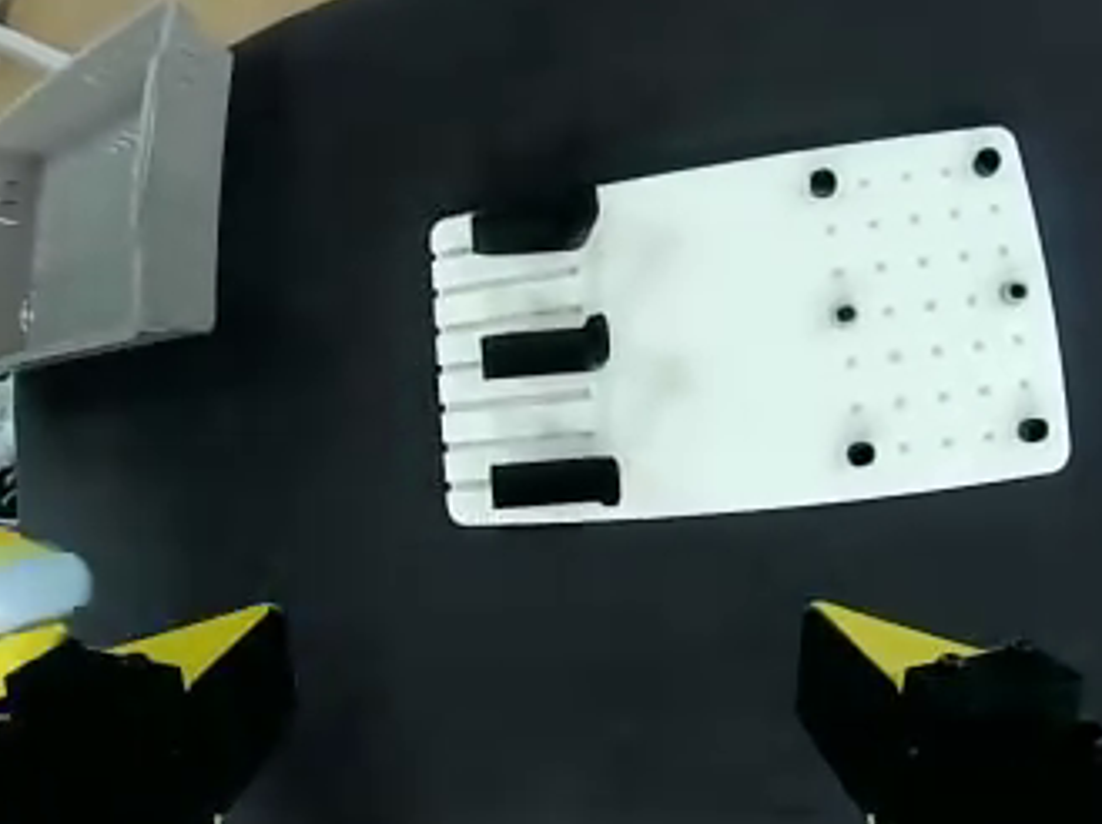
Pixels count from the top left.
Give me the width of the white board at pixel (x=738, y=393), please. Approx. 0.157 metres
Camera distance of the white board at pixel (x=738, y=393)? Approx. 0.307 metres
